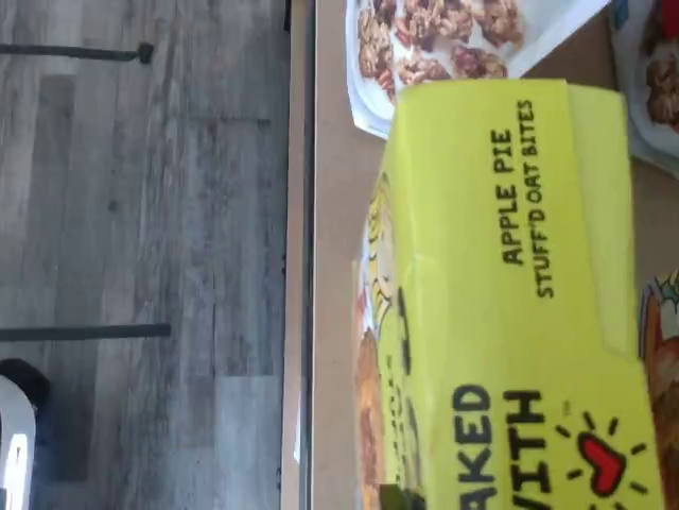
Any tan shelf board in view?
yep
